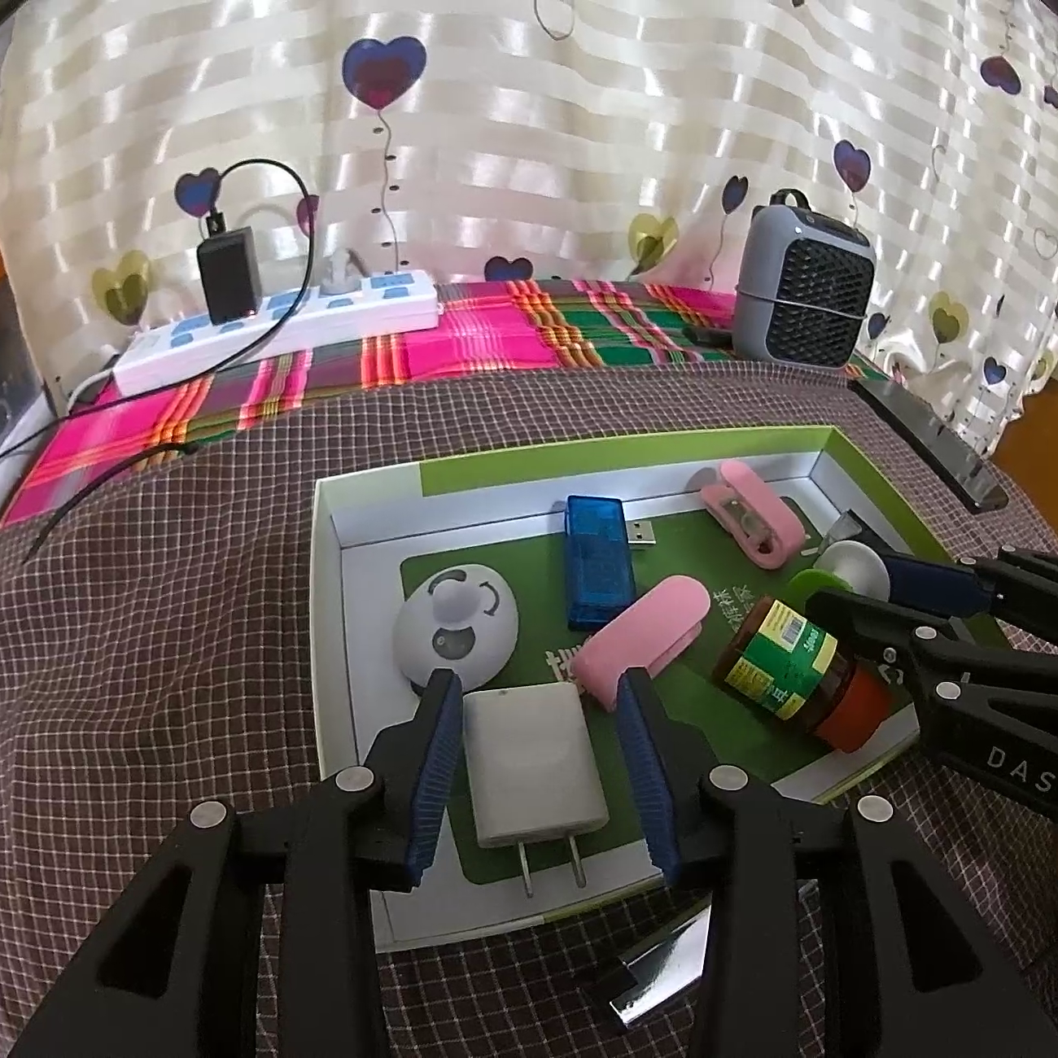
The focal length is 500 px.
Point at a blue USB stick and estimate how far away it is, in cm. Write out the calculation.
Position in the image: (598, 578)
Opposite edges: (564, 563), (630, 561)
Apparent span = sqrt((630 - 564)**2 + (563 - 561)**2) = 66 px
Real span ~ 2.3 cm
Depth = focal length * real span / apparent span = 500 * 2.3 / 66 = 17.4 cm
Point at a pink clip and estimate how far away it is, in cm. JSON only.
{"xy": [742, 501], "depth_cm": 18.7}
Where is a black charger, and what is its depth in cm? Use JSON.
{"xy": [227, 255], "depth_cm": 24.9}
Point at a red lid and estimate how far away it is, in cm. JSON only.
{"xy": [864, 703], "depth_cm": 12.6}
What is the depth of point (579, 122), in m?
0.301
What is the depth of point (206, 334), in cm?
27.6
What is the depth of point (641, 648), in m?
0.139
